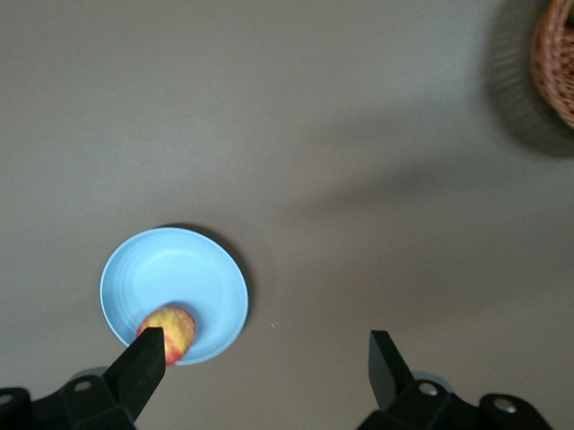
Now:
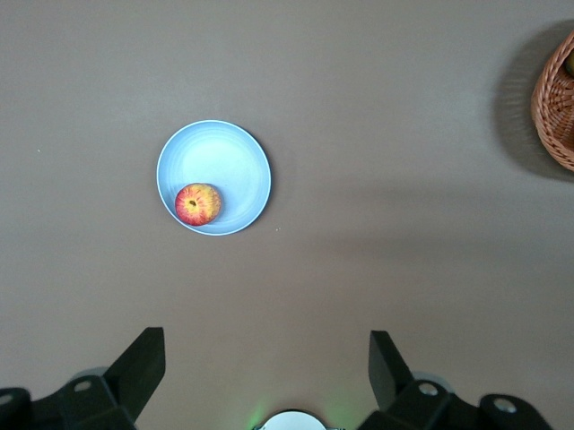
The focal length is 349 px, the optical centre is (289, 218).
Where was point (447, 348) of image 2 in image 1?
[523, 392]
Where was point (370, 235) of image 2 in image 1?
[387, 294]
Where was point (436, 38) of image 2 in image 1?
[387, 36]
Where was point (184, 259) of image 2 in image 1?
[176, 391]
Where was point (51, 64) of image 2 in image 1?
out of view
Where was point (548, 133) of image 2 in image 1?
out of view
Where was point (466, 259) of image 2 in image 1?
[512, 284]
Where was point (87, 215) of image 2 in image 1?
[45, 380]
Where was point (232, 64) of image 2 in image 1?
[149, 153]
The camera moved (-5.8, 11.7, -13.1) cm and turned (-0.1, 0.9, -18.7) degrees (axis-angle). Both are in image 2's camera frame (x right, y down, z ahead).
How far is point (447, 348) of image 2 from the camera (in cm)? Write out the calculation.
In image 1: (523, 392)
Lens distortion: small
With the camera's turn undone = (523, 392) rotated by (0.1, -0.9, 18.7) degrees = (448, 454)
Parallax in y = 454 − 348 = 106 px
Pixels from centre = 454 − 218 = 236 px
Depth = (focal length × move down − pixels from centre × move ahead) ÷ parallax = (349 × 11.7 − 236 × (-13.1)) ÷ 106 = (4083.3 − (-3091.6)) ÷ 106 = 7174.9 ÷ 106 = 67.7 cm
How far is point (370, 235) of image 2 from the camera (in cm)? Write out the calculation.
In image 1: (387, 294)
Lens distortion: small
With the camera's turn undone = (387, 294) rotated by (0.1, -0.9, 18.7) degrees = (352, 320)
Parallax in y = 320 − 235 = 85 px
Pixels from centre = 320 − 218 = 102 px
Depth = (focal length × move down − pixels from centre × move ahead) ÷ parallax = (349 × 11.7 − 102 × (-13.1)) ÷ 85 = (4083.3 − (-1336.2)) ÷ 85 = 5419.5 ÷ 85 = 63.8 cm
